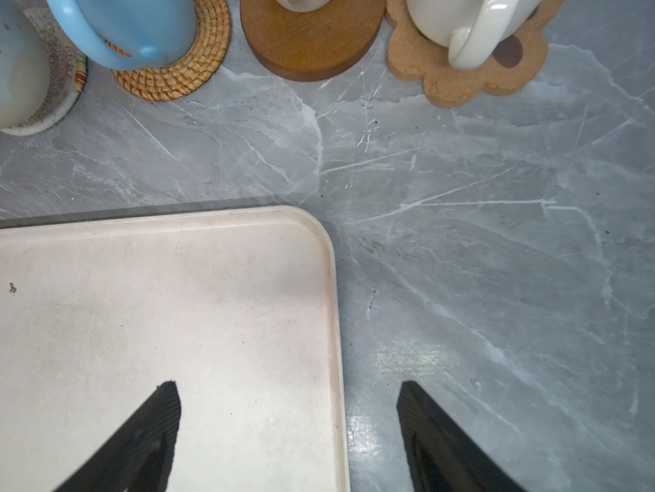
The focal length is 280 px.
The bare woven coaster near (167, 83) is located 0.23m from the end effector's fingertips.
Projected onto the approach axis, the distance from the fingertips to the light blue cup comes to 0.16m.
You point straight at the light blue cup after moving 0.09m to the left and 0.12m up.
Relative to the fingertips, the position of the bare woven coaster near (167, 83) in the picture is higher.
